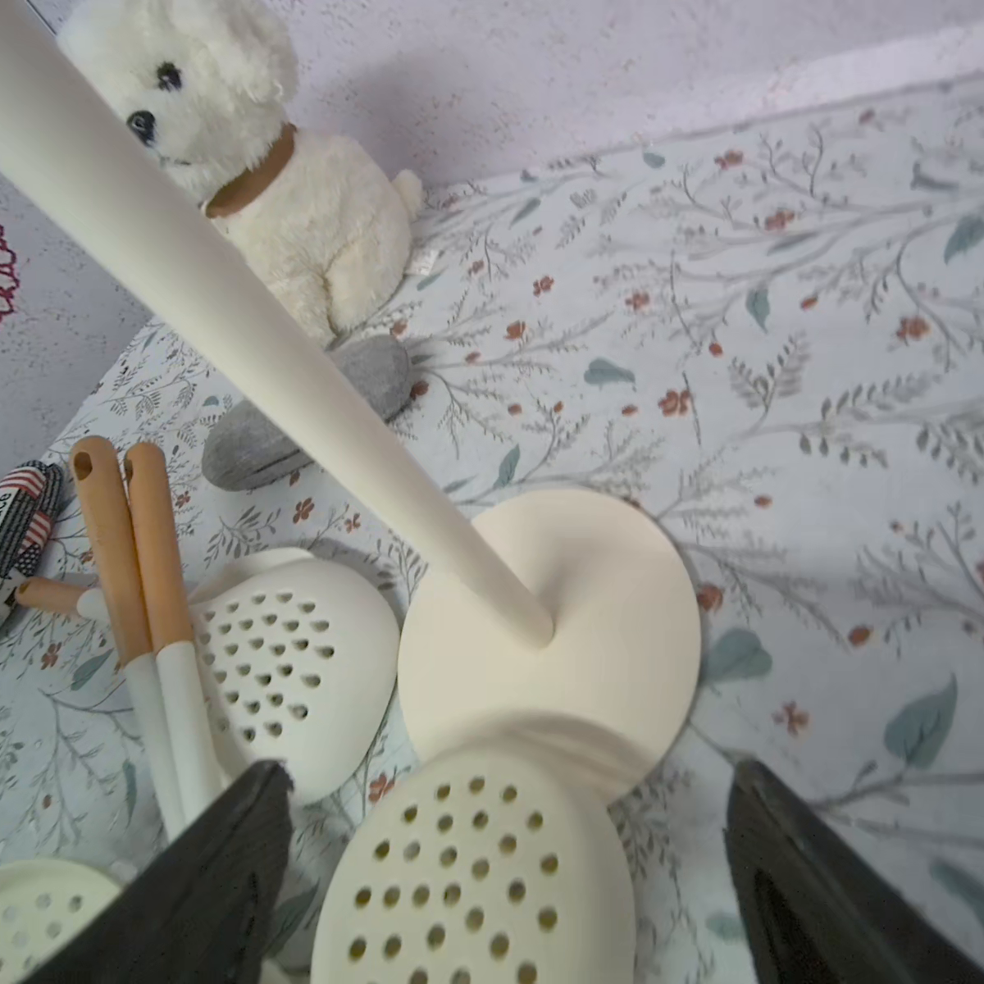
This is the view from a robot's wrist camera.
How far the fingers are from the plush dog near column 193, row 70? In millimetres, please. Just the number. 396
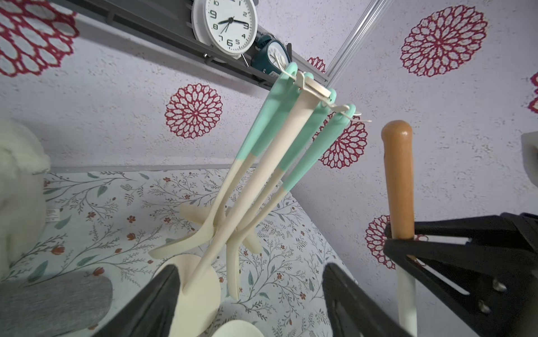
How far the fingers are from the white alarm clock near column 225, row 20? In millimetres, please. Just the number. 360
